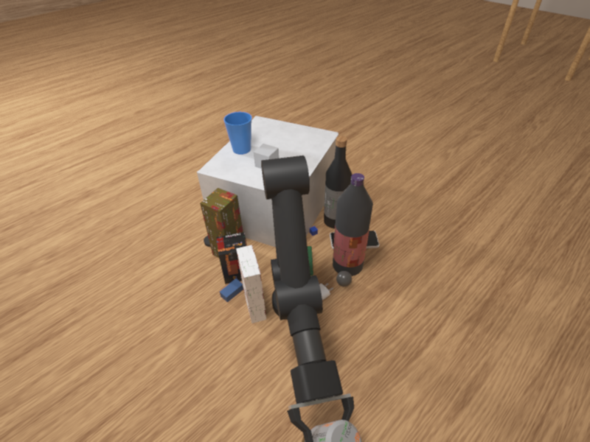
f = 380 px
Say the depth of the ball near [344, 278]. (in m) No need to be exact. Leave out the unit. 1.01
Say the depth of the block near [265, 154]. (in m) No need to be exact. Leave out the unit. 1.05
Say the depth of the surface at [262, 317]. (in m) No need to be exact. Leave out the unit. 0.96
